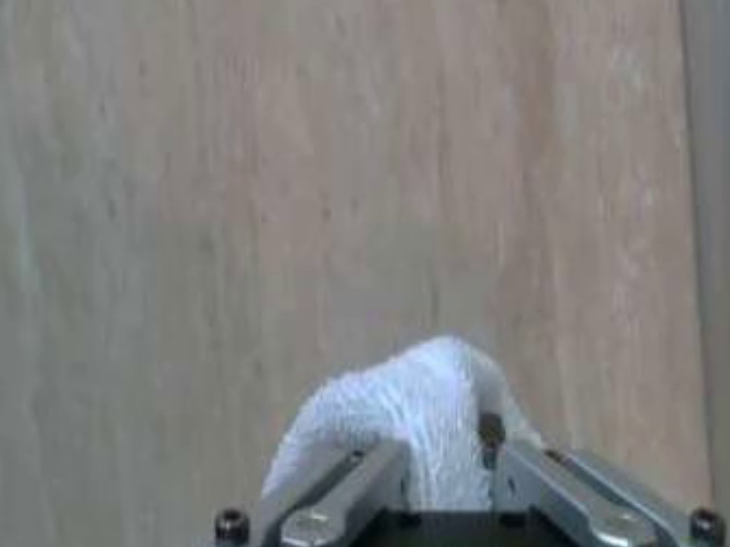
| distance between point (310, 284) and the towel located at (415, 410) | 20.6 cm |
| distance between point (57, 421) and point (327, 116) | 18.8 cm |
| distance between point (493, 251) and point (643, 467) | 11.7 cm |
